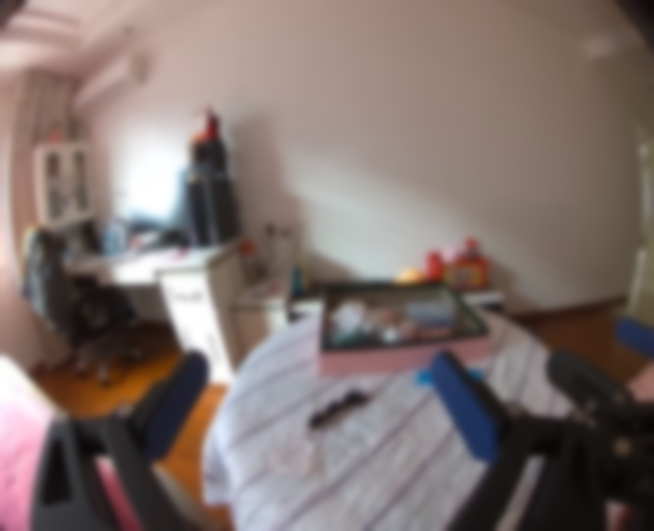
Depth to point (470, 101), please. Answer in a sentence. The range from the camera to point (470, 101) is 1.27 metres.
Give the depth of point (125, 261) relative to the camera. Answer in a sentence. In this image, the depth of point (125, 261) is roughly 1.30 metres.
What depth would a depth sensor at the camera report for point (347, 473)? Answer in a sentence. The distance from the camera to point (347, 473) is 0.22 metres.
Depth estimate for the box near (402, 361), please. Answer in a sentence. The camera is separated from the box near (402, 361) by 0.38 metres.
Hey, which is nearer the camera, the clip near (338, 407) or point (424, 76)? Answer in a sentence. Looking at the clip near (338, 407) and point (424, 76), what sits nearer the lens is the clip near (338, 407).
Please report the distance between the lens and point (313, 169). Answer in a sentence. Seen from the camera, point (313, 169) lies at a depth of 1.47 metres.
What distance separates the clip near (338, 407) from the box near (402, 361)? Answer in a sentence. From the clip near (338, 407) to the box near (402, 361) it is 0.12 metres.
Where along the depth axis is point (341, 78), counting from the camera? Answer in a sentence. The image puts point (341, 78) at a depth of 1.30 metres.
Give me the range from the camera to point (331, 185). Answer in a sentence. The distance between the camera and point (331, 185) comes out to 1.49 metres.
